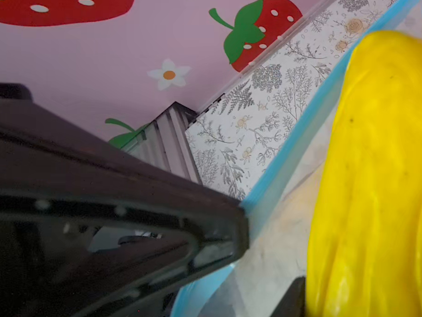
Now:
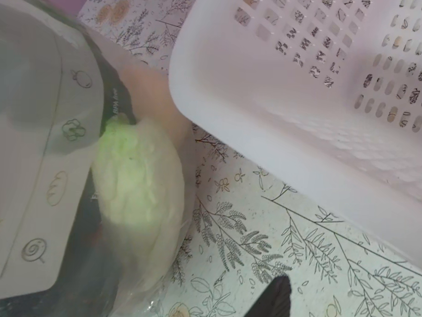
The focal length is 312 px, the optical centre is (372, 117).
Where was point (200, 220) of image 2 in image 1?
out of view
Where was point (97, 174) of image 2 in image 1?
out of view
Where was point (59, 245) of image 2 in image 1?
out of view
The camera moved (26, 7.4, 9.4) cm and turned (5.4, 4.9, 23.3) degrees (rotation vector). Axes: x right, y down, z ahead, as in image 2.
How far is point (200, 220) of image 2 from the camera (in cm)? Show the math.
In image 1: out of view, so can't triangulate
Depth by eye ≈ 25.5 cm
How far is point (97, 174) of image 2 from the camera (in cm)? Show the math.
In image 1: out of view, so can't triangulate
Depth by eye ≈ 19.0 cm
